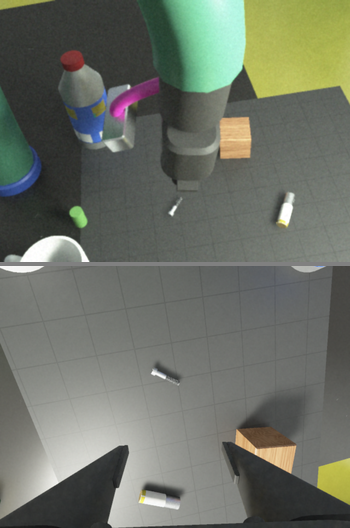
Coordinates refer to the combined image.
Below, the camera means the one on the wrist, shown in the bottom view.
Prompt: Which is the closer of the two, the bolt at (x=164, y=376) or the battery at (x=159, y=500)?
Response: the bolt

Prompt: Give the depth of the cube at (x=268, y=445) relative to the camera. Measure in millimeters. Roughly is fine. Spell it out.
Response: one hundred ninety-two millimetres

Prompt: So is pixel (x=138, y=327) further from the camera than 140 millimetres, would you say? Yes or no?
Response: yes

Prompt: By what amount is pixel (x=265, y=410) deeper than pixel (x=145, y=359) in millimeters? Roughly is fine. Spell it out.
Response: thirty-five millimetres

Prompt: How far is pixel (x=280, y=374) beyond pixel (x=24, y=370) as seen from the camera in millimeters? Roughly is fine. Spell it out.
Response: thirty-seven millimetres

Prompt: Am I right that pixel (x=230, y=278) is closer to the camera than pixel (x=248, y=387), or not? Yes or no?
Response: yes

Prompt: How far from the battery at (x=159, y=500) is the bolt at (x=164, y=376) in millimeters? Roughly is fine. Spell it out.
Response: one hundred forty-nine millimetres

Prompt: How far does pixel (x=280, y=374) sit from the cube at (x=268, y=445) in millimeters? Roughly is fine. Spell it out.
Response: eighty-four millimetres

